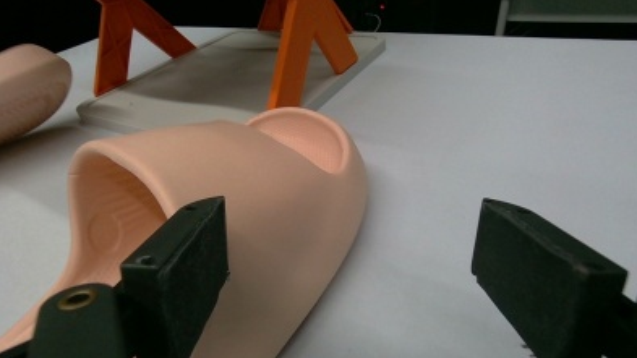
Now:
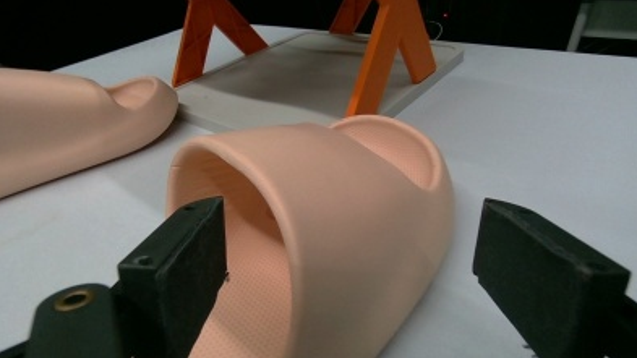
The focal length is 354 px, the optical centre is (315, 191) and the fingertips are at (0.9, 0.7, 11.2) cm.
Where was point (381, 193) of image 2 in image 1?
[283, 181]
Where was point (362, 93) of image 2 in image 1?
[280, 87]
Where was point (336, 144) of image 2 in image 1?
[239, 138]
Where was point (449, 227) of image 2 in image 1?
[360, 207]
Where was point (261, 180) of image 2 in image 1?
[151, 179]
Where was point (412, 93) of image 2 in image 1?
[336, 83]
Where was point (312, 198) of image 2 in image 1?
[206, 192]
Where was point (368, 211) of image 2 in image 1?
[268, 199]
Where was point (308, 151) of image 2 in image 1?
[207, 147]
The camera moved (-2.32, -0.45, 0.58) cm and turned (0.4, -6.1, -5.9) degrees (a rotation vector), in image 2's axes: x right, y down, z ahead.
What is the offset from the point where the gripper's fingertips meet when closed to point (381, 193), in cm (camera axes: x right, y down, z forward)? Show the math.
Match in image 1: (283, 181)
Lens distortion: small
With the camera's turn undone = (283, 181) rotated by (-0.4, 6.1, 5.9) degrees = (322, 182)
Disparity in x = 322 - 381 = -59 px
Pixels from centre = 322 - 315 = 7 px
Depth = (focal length * move right - pixels from centre * move ahead) / disparity = (354 * (-2.32) - 7 * 0.58) / (-59) = (-821.28 - 4.06) / (-59) = -825.34 / (-59) = 14.0 cm
Right of the camera = (x - centre x) * depth / focal length = (381 - 315) * 14.0 / 354 = 2.6 cm
Down from the camera = (y - centre y) * depth / focal length = (193 - 191) * 14.0 / 354 = 0.1 cm
From the fingertips = (right, down, depth) - fingertips = (2.6, 0.1, 14.0) - (0.9, 0.7, 11.2) = (1.7, -0.6, 2.8) cm
If I closed now, would that point be between the fingertips? no
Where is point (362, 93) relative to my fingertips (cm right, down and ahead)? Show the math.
Match in image 1: (280, 87)
Lens distortion: small
With the camera's turn undone = (280, 87) rotated by (-0.4, 6.1, 5.9) degrees = (328, 89)
Disparity in x = 328 - 362 = -34 px
Pixels from centre = 328 - 315 = 13 px
Depth = (focal length * move right - pixels from centre * move ahead) / disparity = (354 * (-2.32) - 13 * 0.58) / (-34) = (-821.28 - 7.54) / (-34) = -828.82 / (-34) = 24.4 cm
Right of the camera = (x - centre x) * depth / focal length = (362 - 315) * 24.4 / 354 = 3.2 cm
Down from the camera = (y - centre y) * depth / focal length = (93 - 191) * 24.4 / 354 = -6.8 cm
From the fingertips = (right, down, depth) - fingertips = (3.2, -6.8, 24.4) - (0.9, 0.7, 11.2) = (2.3, -7.5, 13.2) cm
If I closed now, would that point be between the fingertips? no
